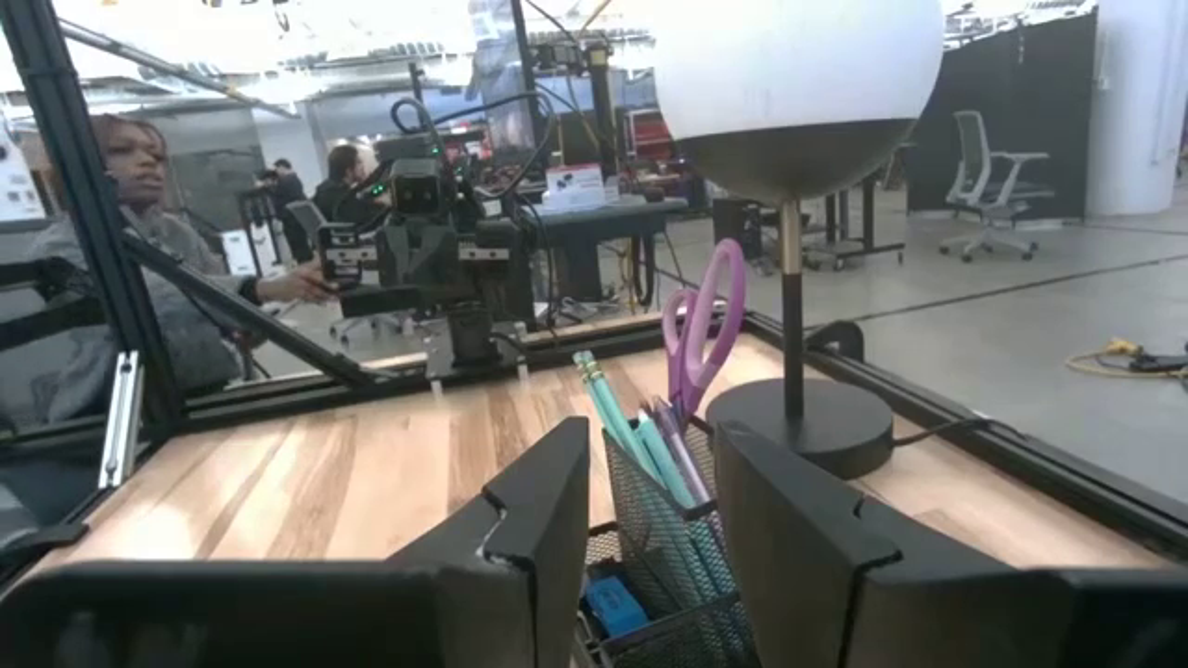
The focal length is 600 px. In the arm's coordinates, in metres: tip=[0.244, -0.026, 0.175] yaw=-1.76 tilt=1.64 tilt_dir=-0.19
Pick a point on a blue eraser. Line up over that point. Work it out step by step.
Blue eraser: pixel (617, 609)
Where the gripper would land: below the image
Gap right in the image ≈ -0.013 m
Gap up in the image ≈ 0.165 m
Image right, in the arm's axes = (cos(yaw), sin(yaw)) = (cos(-1.76), sin(-1.76)) = (-0.188, -0.982)
Image up, in the arm's axes = (-sin(yaw), cos(yaw)) = (0.982, -0.188)
Move = gap right * image right + gap up * image up = -0.013 * (-0.188, -0.982) + 0.165 * (0.982, -0.188) = (0.164, -0.018) m
New position = tip + move = (0.244, -0.026) + (0.164, -0.018) = (0.408, -0.044) m
Distance to move = sqrt(0.164^2 + (-0.018)^2) = 0.165 m
Lined up to begin with (within 0.02 m)? 0.165 >= 0.02, so no
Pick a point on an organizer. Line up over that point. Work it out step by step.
Organizer: pixel (661, 548)
Where the gripper would land: below the image
Gap right in the image ≈ 0.011 m
Gap up in the image ≈ 0.159 m
Image right, in the arm's axes = (cos(yaw), sin(yaw)) = (cos(-1.76), sin(-1.76)) = (-0.188, -0.982)
Image up, in the arm's axes = (-sin(yaw), cos(yaw)) = (0.982, -0.188)
Move = gap right * image right + gap up * image up = 0.011 * (-0.188, -0.982) + 0.159 * (0.982, -0.188) = (0.154, -0.041) m
New position = tip + move = (0.244, -0.026) + (0.154, -0.041) = (0.398, -0.067) m
Distance to move = sqrt(0.154^2 + (-0.041)^2) = 0.159 m
Lined up to begin with (within 0.02 m)? 0.159 >= 0.02, so no
